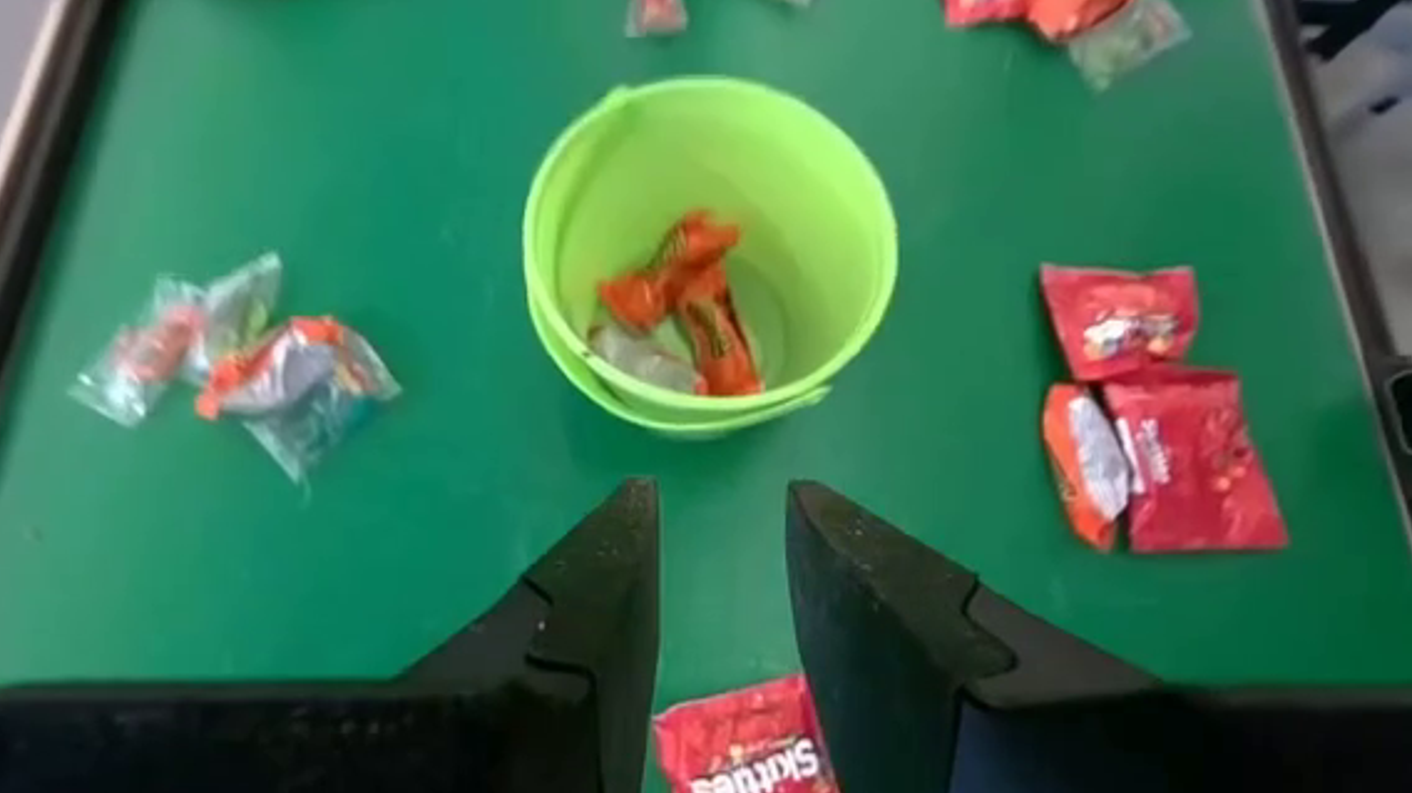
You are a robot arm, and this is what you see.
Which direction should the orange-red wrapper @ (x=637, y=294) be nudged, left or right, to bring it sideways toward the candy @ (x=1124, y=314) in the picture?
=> right
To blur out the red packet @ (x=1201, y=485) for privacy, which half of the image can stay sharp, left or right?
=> left
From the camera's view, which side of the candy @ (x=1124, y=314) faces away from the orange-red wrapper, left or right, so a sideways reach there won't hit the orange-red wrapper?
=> right
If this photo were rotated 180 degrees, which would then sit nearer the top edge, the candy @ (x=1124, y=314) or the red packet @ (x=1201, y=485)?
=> the red packet
